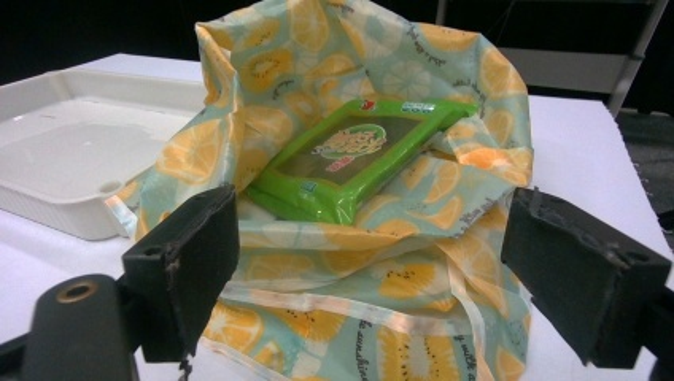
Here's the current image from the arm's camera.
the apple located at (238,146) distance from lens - apple not visible
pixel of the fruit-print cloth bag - (350,316)
